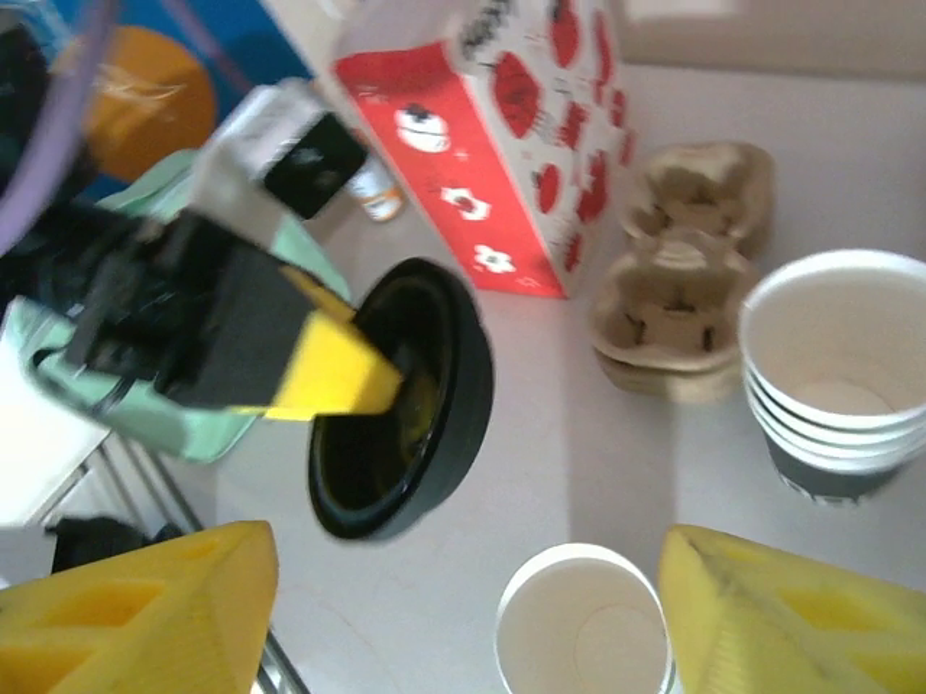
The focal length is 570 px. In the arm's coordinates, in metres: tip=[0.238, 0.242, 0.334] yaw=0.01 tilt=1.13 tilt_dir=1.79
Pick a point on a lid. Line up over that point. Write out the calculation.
Lid: at (405, 396)
Where the gripper would land: (687, 692)
Gap right in the picture ≈ -0.048 m
Gap up in the picture ≈ 0.071 m
Picture right, in the arm's axes = (cos(yaw), sin(yaw)) = (cos(0.01), sin(0.01)) = (1.000, 0.010)
Picture up, in the arm's axes = (-sin(yaw), cos(yaw)) = (-0.010, 1.000)
Move = gap right × picture right + gap up × picture up = -0.048 × (1.000, 0.010) + 0.071 × (-0.010, 1.000) = (-0.049, 0.071) m
New position = tip + move = (0.238, 0.242) + (-0.049, 0.071) = (0.189, 0.313) m
Distance to move = √((-0.049)² + 0.071²) = 0.086 m
Lined up to begin with (within 0.02 m)? 0.086 ≥ 0.02, so no
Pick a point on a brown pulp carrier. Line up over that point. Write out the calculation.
Brown pulp carrier: at (695, 289)
Where the gripper would land: (687, 692)
Gap right in the picture ≈ 0.063 m
Gap up in the picture ≈ 0.245 m
Picture right, in the arm's axes = (cos(yaw), sin(yaw)) = (cos(0.01), sin(0.01)) = (1.000, 0.010)
Picture up, in the arm's axes = (-sin(yaw), cos(yaw)) = (-0.010, 1.000)
Move = gap right × picture right + gap up × picture up = 0.063 × (1.000, 0.010) + 0.245 × (-0.010, 1.000) = (0.061, 0.246) m
New position = tip + move = (0.238, 0.242) + (0.061, 0.246) = (0.299, 0.488) m
Distance to move = √(0.061² + 0.246²) = 0.253 m
Lined up to begin with (within 0.02 m)? 0.253 ≥ 0.02, so no
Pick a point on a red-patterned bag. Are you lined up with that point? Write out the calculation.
Red-patterned bag: at (507, 159)
Where the gripper would land: (687, 692)
Gap right in the picture ≈ -0.038 m
Gap up in the picture ≈ 0.315 m
Picture right, in the arm's axes = (cos(yaw), sin(yaw)) = (cos(0.01), sin(0.01)) = (1.000, 0.010)
Picture up, in the arm's axes = (-sin(yaw), cos(yaw)) = (-0.010, 1.000)
Move = gap right × picture right + gap up × picture up = -0.038 × (1.000, 0.010) + 0.315 × (-0.010, 1.000) = (-0.041, 0.315) m
New position = tip + move = (0.238, 0.242) + (-0.041, 0.315) = (0.197, 0.557) m
Distance to move = √((-0.041)² + 0.315²) = 0.318 m
Lined up (within 0.02 m)? 0.318 ≥ 0.02, so no
